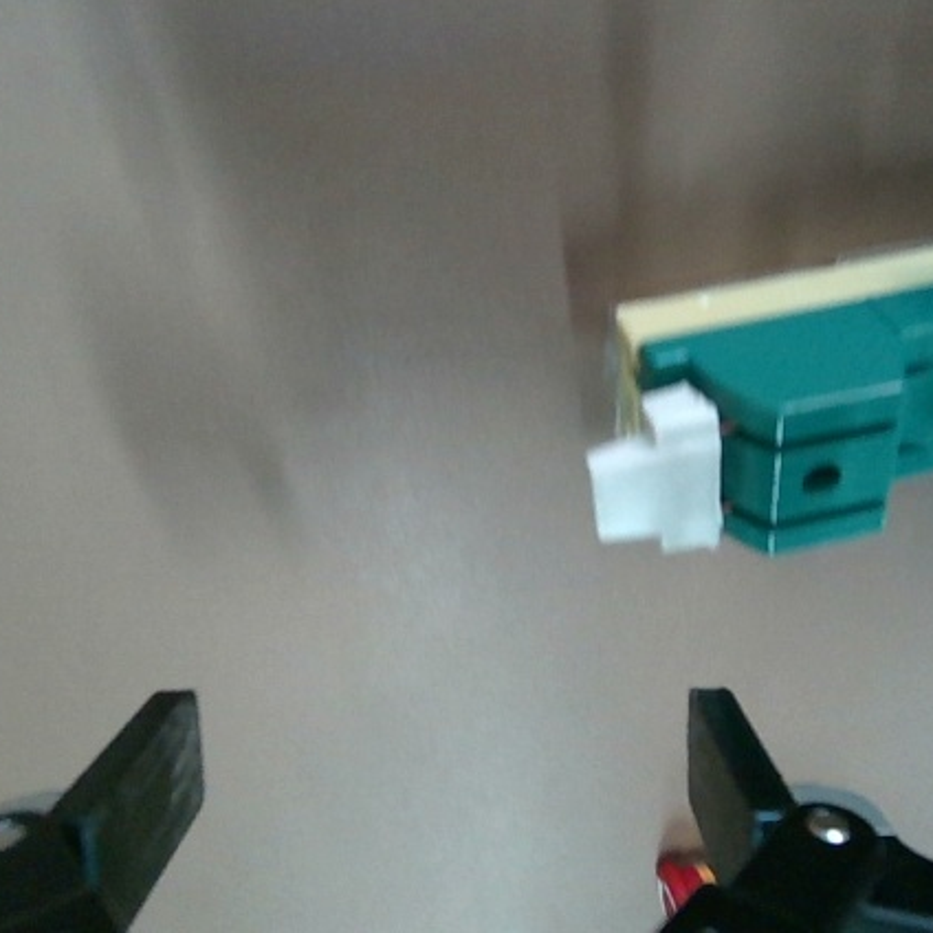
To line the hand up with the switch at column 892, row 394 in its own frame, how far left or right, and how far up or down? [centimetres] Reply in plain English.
The in-plane displacement from the gripper axis to the switch at column 892, row 394 amounts to 8.7 centimetres to the right and 6.2 centimetres up.
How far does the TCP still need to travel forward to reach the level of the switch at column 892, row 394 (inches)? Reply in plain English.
The forward offset of the switch at column 892, row 394 from the gripper's fingertips along the gripper's pointing direction is 0.3 inches.
